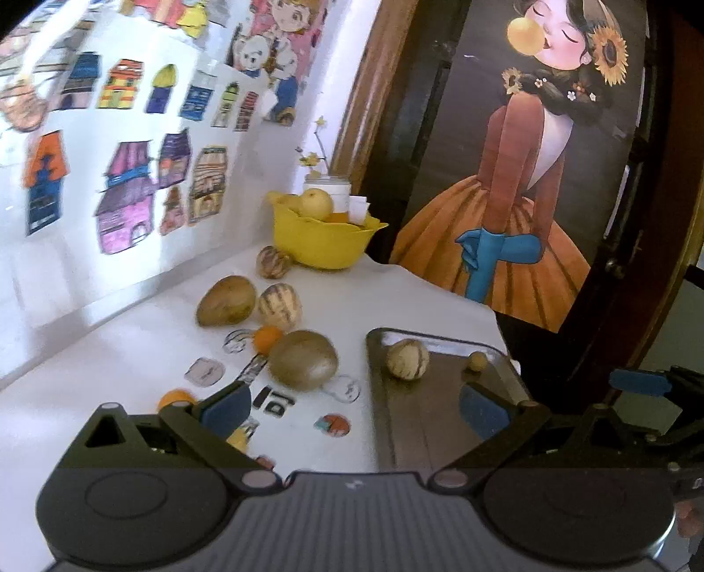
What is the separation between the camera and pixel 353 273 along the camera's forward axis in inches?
23.58

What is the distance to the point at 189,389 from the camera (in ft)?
0.821

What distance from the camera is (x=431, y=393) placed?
34.5cm

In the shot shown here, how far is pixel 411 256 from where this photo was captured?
91.0cm

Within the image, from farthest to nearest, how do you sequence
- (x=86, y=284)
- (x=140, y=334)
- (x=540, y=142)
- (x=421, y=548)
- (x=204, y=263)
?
1. (x=540, y=142)
2. (x=204, y=263)
3. (x=140, y=334)
4. (x=86, y=284)
5. (x=421, y=548)

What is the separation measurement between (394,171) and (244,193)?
480 mm

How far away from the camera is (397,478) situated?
0.059 meters

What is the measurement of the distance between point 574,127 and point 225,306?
3.155ft

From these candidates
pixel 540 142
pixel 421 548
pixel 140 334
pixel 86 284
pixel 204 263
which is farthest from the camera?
pixel 540 142

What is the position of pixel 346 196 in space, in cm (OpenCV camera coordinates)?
(-1.2, -18.6, 54.0)

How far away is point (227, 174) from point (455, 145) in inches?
24.24

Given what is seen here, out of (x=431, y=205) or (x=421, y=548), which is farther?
(x=431, y=205)

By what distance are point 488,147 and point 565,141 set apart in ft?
0.791

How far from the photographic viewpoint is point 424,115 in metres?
0.746

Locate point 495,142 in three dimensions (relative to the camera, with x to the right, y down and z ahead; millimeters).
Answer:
(376, -432, 734)

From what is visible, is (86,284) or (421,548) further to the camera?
(86,284)

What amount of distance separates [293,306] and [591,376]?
955mm

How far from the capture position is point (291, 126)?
1.764 feet

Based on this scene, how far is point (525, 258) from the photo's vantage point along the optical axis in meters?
0.838

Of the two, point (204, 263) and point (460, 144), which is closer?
point (204, 263)

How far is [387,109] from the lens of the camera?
756 millimetres

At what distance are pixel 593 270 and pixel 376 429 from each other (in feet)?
2.991

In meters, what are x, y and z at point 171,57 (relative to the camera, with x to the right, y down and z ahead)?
(-0.176, -0.237, 0.207)
